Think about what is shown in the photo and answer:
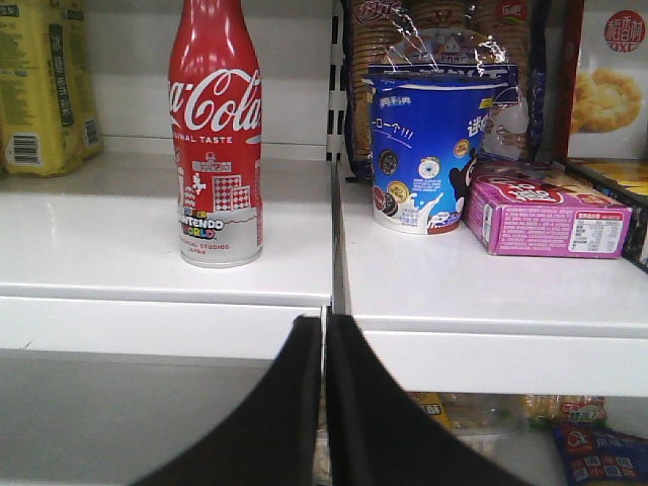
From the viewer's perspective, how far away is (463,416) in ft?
1.599

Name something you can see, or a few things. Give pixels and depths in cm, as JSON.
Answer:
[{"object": "coke", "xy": [215, 133], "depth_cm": 27.2}]

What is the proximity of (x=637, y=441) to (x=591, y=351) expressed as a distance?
15.46 inches

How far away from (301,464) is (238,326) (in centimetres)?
21.1

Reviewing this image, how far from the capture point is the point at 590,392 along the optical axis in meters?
0.247

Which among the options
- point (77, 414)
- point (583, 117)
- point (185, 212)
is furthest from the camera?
point (77, 414)

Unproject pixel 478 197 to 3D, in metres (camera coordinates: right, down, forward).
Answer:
(0.110, -0.021, 0.354)

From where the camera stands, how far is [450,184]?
1.150ft

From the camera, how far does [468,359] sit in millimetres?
245

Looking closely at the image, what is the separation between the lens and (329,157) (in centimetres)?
59.9

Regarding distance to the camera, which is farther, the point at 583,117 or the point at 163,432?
the point at 163,432

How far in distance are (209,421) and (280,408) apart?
57.4cm

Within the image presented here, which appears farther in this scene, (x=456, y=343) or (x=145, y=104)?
(x=145, y=104)

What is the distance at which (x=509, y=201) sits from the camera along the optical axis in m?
0.327

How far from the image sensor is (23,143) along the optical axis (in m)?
0.465

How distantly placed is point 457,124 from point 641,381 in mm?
179

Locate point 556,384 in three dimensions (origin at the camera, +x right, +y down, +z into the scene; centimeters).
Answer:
(11.4, 7.7, 24.6)

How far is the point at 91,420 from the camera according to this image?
0.596m
